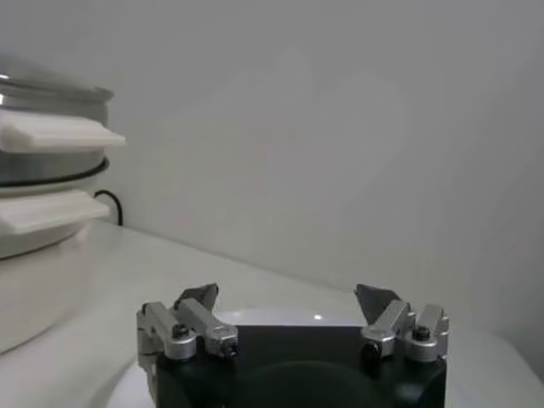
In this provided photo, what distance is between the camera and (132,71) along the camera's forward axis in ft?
1.87

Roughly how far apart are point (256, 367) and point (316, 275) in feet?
1.34

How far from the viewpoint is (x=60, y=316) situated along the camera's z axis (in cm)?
33.2

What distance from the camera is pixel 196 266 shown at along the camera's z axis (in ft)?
1.69

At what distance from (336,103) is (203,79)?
20.3 cm

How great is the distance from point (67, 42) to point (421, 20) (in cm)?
53.9

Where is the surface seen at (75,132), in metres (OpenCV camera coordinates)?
(-0.135, -0.049, 0.248)

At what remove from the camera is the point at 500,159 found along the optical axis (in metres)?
0.45

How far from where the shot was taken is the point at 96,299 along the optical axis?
0.39m

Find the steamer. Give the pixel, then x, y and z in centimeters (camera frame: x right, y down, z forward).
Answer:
(2, 133), at (-15.9, -4.2, 21.2)

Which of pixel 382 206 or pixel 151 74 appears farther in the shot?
pixel 151 74

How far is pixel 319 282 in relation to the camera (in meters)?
0.54

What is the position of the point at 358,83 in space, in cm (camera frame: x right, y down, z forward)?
(11.4, -15.8, 47.8)

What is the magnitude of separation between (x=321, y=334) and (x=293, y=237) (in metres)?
0.38

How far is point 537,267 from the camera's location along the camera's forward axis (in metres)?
0.46

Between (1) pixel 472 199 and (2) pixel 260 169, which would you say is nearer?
(1) pixel 472 199

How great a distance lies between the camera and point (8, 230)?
0.742 ft
